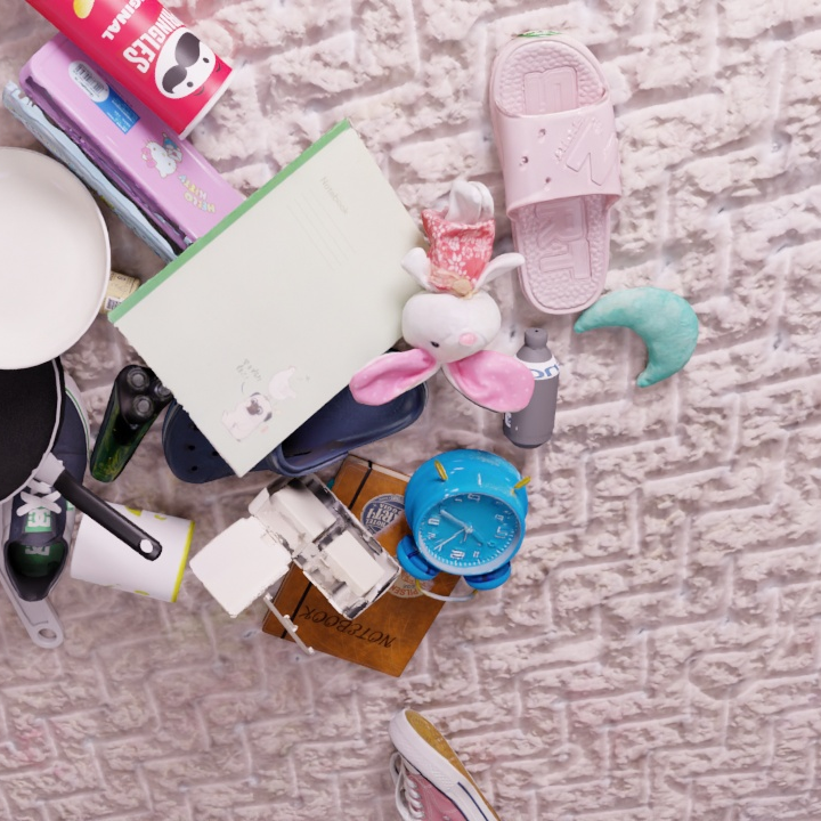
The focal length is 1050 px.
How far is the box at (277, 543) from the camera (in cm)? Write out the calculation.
Edges: (231, 616), (349, 508)
Real size across the line of sight ≈ 14.3 cm
Apparent size = sqrt((349 - 231)^2 + (616 - 508)^2) = 160 px
Depth = focal length * real size / apparent size = 1050 * 14.3 / 160 = 93.8 cm
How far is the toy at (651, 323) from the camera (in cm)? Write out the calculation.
Edges: (602, 295), (684, 366)
Real size across the line of sight ≈ 9.5 cm
Apparent size = sqrt((684 - 602)^2 + (366 - 295)^2) = 108 px
Depth = focal length * real size / apparent size = 1050 * 9.5 / 108 = 92.4 cm
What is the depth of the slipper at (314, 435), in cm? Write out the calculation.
Edges: (162, 440), (418, 418)
Real size across the line of sight ≈ 23.2 cm
Apparent size = sqrt((418 - 162)^2 + (440 - 418)^2) = 257 px
Depth = focal length * real size / apparent size = 1050 * 23.2 / 257 = 94.8 cm
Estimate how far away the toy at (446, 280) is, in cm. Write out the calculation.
Edges: (472, 181), (474, 403)
Real size across the line of sight ≈ 18.4 cm
Apparent size = sqrt((474 - 472)^2 + (403 - 181)^2) = 222 px
Depth = focal length * real size / apparent size = 1050 * 18.4 / 222 = 87.0 cm
